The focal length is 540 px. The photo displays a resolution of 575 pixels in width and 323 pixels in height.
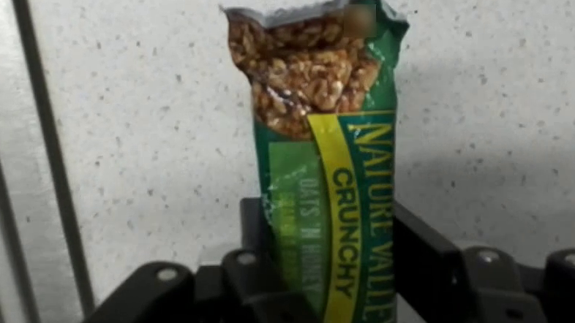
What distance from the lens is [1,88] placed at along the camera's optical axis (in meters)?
0.23

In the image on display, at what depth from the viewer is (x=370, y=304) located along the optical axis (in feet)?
0.50

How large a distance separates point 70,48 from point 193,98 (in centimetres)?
5.7

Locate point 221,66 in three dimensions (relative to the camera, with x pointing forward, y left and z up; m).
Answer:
(0.231, 0.029, 0.041)

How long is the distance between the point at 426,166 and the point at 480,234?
1.65 inches

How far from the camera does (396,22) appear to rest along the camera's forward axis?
14.9 cm

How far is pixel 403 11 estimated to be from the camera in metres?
0.23

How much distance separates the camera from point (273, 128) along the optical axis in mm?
146

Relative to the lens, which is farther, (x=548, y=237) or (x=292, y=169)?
(x=548, y=237)

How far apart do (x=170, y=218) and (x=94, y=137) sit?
5.1cm

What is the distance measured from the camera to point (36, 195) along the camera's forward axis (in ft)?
0.78

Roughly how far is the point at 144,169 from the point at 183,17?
0.227 ft

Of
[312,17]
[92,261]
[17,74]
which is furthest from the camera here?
[92,261]

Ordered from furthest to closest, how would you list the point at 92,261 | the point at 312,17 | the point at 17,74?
the point at 92,261 → the point at 17,74 → the point at 312,17

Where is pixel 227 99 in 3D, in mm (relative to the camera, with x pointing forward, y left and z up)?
(234, 27, 27)

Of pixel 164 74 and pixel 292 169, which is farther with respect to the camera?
pixel 164 74

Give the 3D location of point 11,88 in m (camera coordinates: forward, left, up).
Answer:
(0.226, 0.122, 0.033)

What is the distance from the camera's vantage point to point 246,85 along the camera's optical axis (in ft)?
0.77

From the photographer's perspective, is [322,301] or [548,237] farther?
[548,237]

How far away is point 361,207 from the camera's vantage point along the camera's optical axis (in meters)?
0.15

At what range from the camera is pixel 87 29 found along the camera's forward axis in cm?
22.4

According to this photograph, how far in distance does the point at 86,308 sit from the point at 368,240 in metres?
0.17
